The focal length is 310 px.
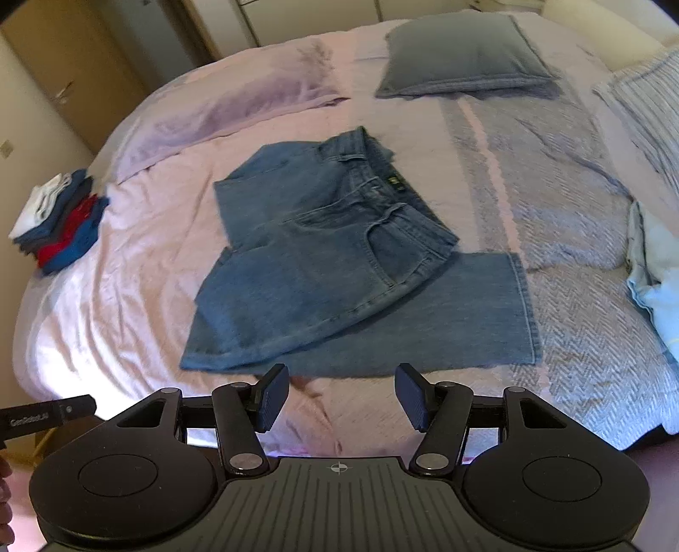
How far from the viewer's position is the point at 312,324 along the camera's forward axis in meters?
0.402

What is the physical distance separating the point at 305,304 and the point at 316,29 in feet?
6.840

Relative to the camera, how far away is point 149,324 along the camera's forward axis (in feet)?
1.608

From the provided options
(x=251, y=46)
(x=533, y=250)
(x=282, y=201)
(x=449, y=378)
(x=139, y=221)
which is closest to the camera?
(x=449, y=378)

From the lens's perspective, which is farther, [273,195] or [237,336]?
[273,195]

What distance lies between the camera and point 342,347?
1.277 feet

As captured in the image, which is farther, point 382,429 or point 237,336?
point 237,336

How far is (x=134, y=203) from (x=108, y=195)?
0.208 m

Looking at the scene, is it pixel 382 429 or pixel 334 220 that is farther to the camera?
pixel 334 220

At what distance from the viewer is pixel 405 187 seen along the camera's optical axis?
1.555 ft

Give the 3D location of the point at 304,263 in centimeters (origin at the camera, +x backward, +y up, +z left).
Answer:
(-42.7, 4.6, 4.4)

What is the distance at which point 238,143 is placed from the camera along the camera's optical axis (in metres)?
0.717

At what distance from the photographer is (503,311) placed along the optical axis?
13.83 inches

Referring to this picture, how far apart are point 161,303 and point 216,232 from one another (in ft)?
0.557

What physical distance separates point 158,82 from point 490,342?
12.001 feet

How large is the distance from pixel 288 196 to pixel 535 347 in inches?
18.08

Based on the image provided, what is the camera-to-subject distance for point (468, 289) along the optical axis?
374 mm

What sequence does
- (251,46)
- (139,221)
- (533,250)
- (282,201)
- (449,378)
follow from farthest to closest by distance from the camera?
(251,46)
(139,221)
(282,201)
(533,250)
(449,378)

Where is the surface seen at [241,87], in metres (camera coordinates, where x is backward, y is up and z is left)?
(-0.717, 0.588, 0.265)

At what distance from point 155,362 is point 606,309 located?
67.4 centimetres

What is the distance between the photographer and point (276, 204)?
53.3cm

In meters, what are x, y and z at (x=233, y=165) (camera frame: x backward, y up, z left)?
(-0.678, 0.312, 0.244)

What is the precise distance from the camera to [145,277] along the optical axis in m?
0.562
